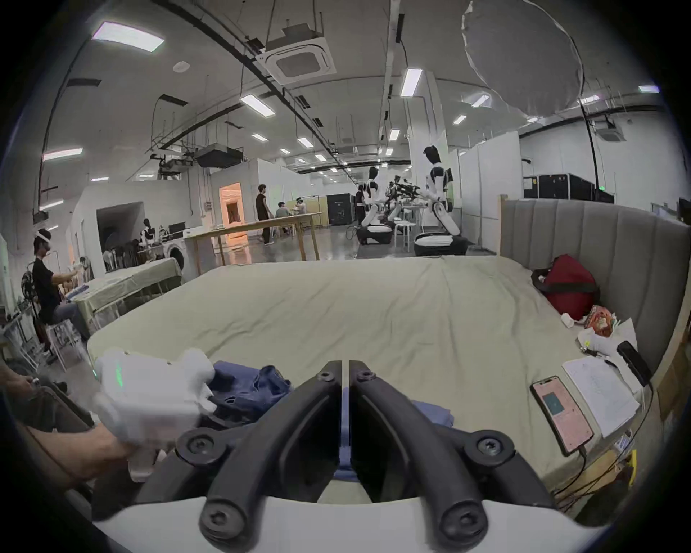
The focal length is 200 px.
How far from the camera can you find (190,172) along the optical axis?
18.777ft

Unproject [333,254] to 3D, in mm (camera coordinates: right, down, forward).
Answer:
(-212, -395, 3632)

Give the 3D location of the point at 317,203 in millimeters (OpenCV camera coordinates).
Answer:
(-1036, -2738, 7290)

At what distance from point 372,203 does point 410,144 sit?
10.328 ft

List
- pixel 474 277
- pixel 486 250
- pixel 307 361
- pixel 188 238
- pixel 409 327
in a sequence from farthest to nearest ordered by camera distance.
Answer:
pixel 486 250
pixel 188 238
pixel 474 277
pixel 409 327
pixel 307 361

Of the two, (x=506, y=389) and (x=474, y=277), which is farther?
(x=474, y=277)

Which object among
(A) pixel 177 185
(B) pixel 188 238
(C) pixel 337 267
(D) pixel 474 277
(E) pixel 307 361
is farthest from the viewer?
(A) pixel 177 185

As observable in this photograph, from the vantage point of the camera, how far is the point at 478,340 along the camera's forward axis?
388 millimetres

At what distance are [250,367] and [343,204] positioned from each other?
7.698 m

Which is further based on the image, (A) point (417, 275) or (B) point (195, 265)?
(B) point (195, 265)

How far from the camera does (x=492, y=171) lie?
2230mm

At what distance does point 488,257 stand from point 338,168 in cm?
763.1

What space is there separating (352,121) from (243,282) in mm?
8975

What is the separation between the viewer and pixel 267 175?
6.745 m

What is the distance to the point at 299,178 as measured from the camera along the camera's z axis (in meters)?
7.575

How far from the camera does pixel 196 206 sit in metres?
6.165

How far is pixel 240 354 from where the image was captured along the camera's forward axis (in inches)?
16.53

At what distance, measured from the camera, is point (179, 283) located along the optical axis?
5.749 feet

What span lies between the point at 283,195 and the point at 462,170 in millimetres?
6485

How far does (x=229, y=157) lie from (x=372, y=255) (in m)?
6.308

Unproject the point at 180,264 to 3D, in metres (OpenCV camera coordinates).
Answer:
(-2.361, -0.181, 2.290)

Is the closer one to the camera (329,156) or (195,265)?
(195,265)

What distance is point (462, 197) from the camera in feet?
11.061
